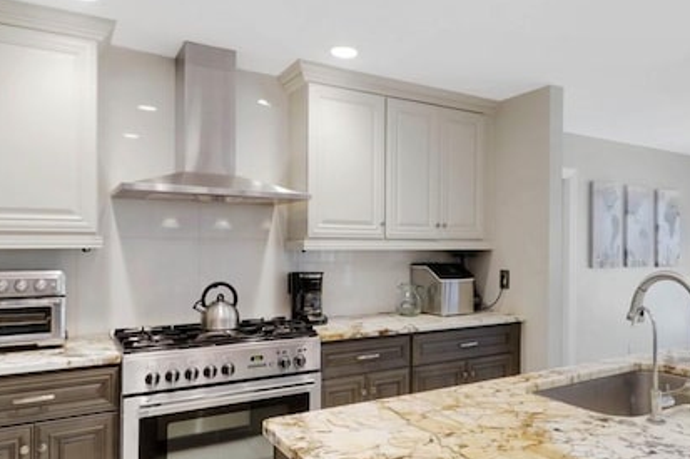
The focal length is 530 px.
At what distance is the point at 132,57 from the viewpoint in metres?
2.97

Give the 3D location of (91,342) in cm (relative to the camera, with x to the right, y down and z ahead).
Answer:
(-118, 54, 256)

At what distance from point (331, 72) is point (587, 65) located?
1.46 m

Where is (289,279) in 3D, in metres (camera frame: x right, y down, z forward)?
(-0.33, 0.31, 3.27)

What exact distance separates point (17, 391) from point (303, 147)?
1.81 metres

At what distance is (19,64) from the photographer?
245 centimetres

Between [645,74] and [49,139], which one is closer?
[49,139]

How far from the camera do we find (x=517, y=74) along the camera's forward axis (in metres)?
3.13

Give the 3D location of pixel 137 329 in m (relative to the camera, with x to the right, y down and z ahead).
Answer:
(-1.05, 0.52, 2.77)

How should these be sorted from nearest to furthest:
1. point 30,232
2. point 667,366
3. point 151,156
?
point 667,366 → point 30,232 → point 151,156

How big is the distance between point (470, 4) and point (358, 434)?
1881mm

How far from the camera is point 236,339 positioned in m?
2.53

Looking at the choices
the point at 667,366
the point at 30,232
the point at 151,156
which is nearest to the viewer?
the point at 667,366

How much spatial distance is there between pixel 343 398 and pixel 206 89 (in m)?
1.77

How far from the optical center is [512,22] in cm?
246

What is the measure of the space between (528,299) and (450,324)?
2.09 ft

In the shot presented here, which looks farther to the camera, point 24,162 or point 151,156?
point 151,156

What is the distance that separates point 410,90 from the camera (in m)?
3.37

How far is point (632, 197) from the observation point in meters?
4.91

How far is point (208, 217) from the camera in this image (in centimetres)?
311

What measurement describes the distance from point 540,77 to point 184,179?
214cm

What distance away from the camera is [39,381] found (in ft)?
7.01

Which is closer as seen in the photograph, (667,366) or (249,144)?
(667,366)
